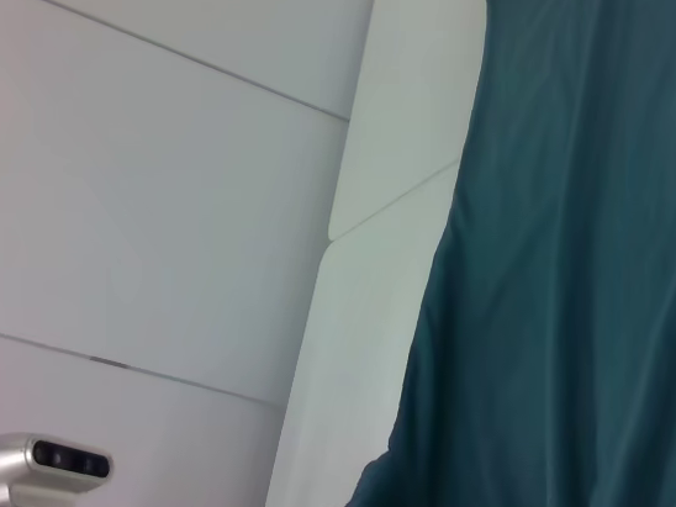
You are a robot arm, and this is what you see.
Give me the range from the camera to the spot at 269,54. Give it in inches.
40.1
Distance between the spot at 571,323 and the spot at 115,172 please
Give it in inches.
25.7
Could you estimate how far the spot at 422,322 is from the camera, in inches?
22.5
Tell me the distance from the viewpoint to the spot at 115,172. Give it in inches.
36.0
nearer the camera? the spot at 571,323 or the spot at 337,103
spot at 571,323
